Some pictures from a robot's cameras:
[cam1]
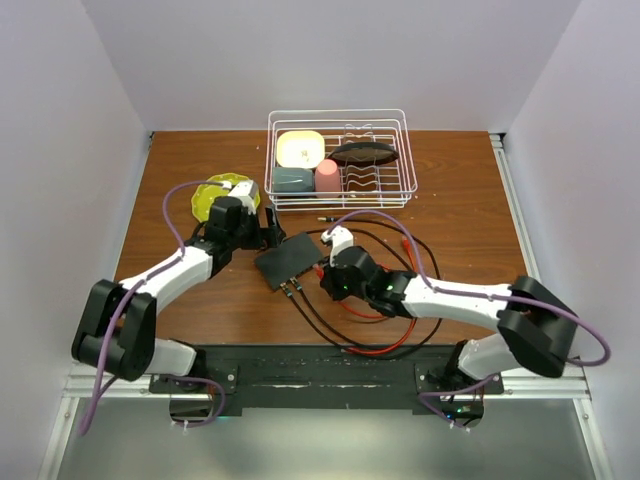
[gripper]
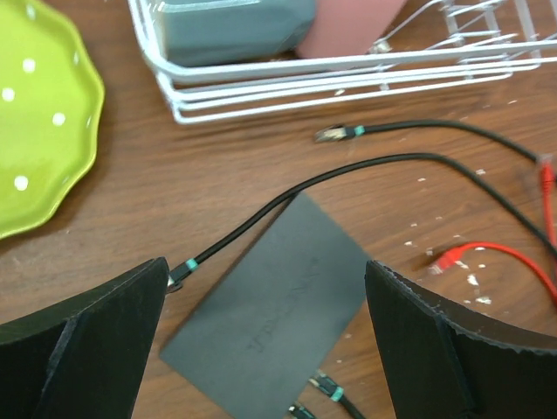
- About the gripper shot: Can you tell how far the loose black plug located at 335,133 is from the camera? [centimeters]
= 30.7
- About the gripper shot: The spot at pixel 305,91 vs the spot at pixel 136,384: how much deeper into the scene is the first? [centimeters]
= 16.8
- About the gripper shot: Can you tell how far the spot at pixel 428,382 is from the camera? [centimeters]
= 8.5
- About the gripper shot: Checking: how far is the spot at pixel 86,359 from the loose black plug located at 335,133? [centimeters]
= 26.4
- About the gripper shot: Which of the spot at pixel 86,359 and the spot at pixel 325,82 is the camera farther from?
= spot at pixel 325,82
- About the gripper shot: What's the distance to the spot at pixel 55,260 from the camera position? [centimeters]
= 23.7
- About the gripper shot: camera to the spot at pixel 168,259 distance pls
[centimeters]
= 25.9
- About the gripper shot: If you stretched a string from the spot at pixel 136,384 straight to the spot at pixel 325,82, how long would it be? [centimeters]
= 25.7
